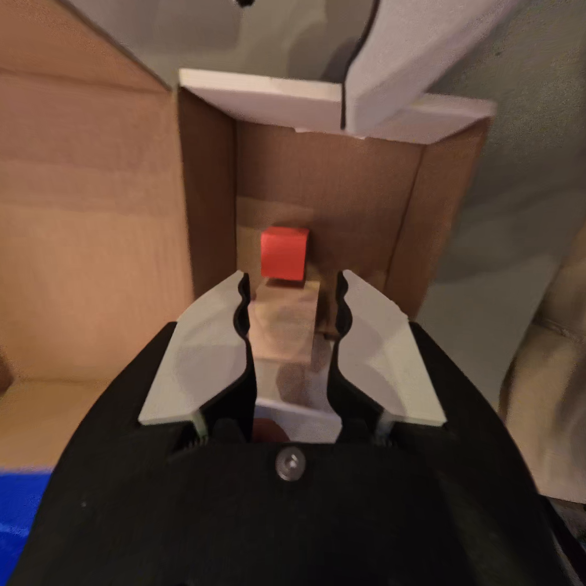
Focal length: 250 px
Operator: How much farther than the box lid at (79, 222) is the plain tan cube at (282, 323) from the camera in centimetres? Roughly is fine. Just the number.
Robot: 4
Operator: What's the range from the camera to the open mailer box at (209, 206) in centimetres? Roughly is fine. Just the number.
Robot: 12
Operator: The red cube at (283, 254) — depth in centimetres? Roughly is fine. Just the number.
Robot: 14
